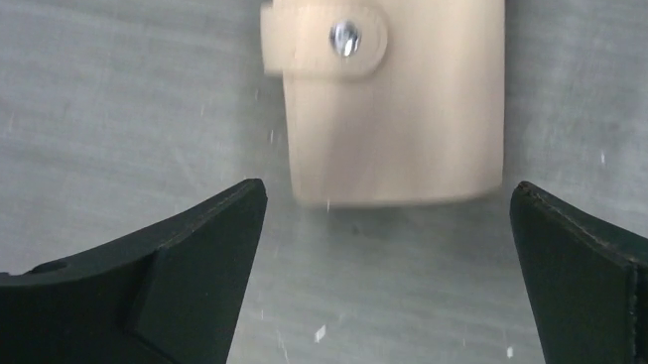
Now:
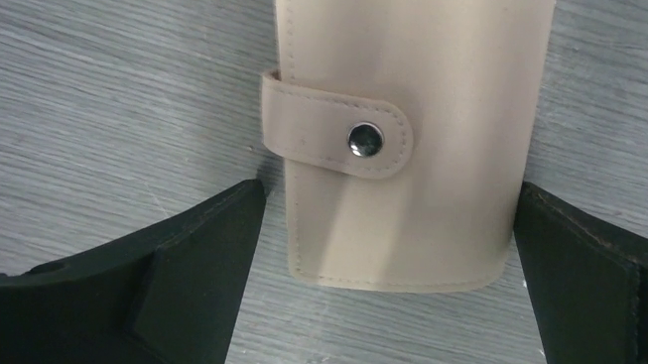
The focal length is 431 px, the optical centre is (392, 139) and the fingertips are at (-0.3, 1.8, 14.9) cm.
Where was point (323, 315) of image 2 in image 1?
[335, 266]
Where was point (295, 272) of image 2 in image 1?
[301, 197]
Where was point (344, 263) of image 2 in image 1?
[343, 180]
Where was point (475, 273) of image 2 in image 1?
[475, 186]
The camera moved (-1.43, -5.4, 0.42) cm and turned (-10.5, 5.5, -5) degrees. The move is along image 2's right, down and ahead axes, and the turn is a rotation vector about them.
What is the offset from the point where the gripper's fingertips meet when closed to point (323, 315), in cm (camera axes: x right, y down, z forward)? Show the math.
Match in image 1: (335, 266)
Lens distortion: small
Without the rotation = (335, 266) rotated by (10.5, -5.5, 5) degrees = (288, 178)
Disparity in y = 178 - 315 = -137 px
Pixels from centre = 178 - 139 = 39 px
Depth = (focal length * move down - pixels from centre * move ahead) / disparity = (431 * (-5.4) - 39 * 0.42) / (-137) = (-2327.4 - 16.38) / (-137) = -2343.78 / (-137) = 17.1 cm
Right of the camera = (x - centre x) * depth / focal length = (323 - 392) * 17.1 / 431 = -2.7 cm
Down from the camera = (y - centre y) * depth / focal length = (315 - 139) * 17.1 / 431 = 7.0 cm
From the fingertips = (right, down, depth) - fingertips = (-2.7, 7.0, 17.1) - (-0.3, 1.8, 14.9) = (-2.4, 5.2, 2.2) cm
Between the fingers? no
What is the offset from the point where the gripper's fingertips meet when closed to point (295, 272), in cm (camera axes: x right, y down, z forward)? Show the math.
Match in image 1: (301, 197)
Lens distortion: small
Without the rotation = (301, 197) rotated by (10.5, -5.5, 5) degrees = (256, 108)
Disparity in y = 108 - 272 = -164 px
Pixels from centre = 108 - 139 = -31 px
Depth = (focal length * move down - pixels from centre * move ahead) / disparity = (431 * (-5.4) - (-31) * 0.42) / (-164) = (-2327.4 - (-13.02)) / (-164) = -2314.38 / (-164) = 14.1 cm
Right of the camera = (x - centre x) * depth / focal length = (295 - 392) * 14.1 / 431 = -3.2 cm
Down from the camera = (y - centre y) * depth / focal length = (272 - 139) * 14.1 / 431 = 4.4 cm
From the fingertips = (right, down, depth) - fingertips = (-3.2, 4.4, 14.1) - (-0.3, 1.8, 14.9) = (-2.9, 2.6, -0.8) cm
Between the fingers? maybe
